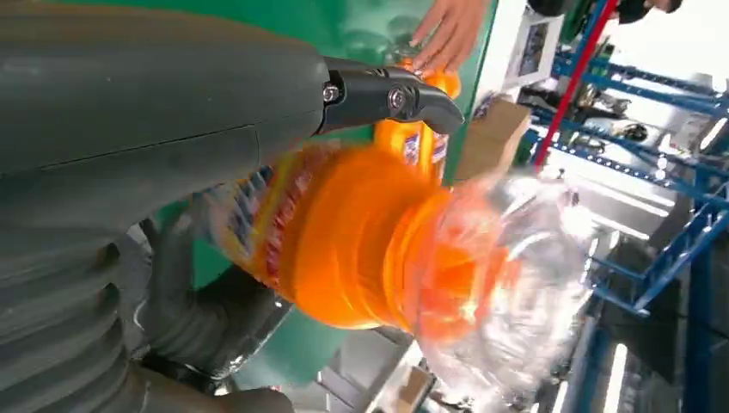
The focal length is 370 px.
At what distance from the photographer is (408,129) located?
18.69 inches

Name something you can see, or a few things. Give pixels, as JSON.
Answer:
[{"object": "bottle", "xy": [361, 232]}]

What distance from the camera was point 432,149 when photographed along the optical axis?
1.920 feet
